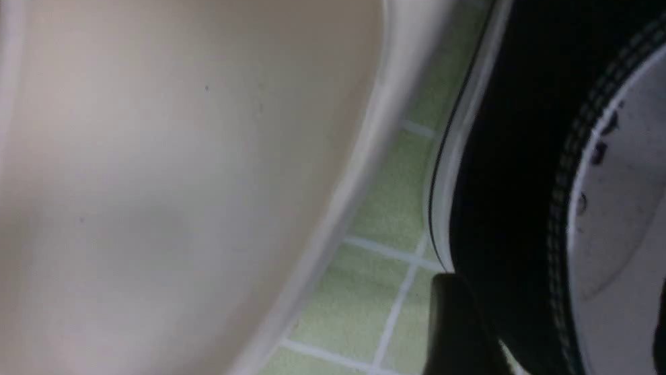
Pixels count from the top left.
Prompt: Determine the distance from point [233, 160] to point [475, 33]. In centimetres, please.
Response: roughly 9 centimetres

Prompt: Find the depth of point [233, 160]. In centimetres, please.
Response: roughly 18 centimetres

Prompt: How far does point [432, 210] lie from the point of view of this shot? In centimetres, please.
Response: roughly 21 centimetres

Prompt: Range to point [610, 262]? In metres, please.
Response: roughly 0.22 metres

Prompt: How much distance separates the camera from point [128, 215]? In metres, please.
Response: roughly 0.18 metres

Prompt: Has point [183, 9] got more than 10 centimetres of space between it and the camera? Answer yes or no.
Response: yes

